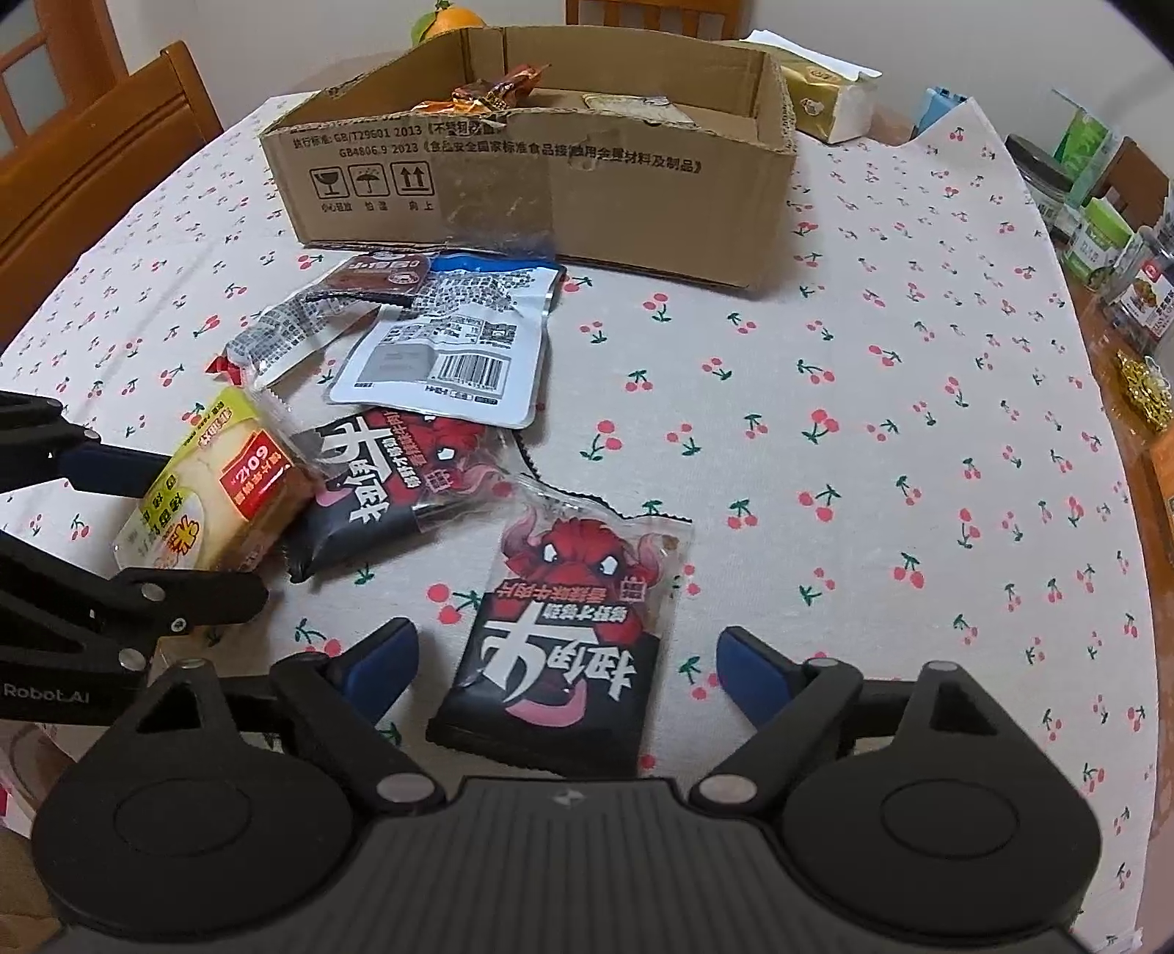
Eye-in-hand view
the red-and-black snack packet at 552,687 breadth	5.2 cm.
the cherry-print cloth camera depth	19.3 cm.
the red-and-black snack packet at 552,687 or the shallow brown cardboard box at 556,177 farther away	The shallow brown cardboard box.
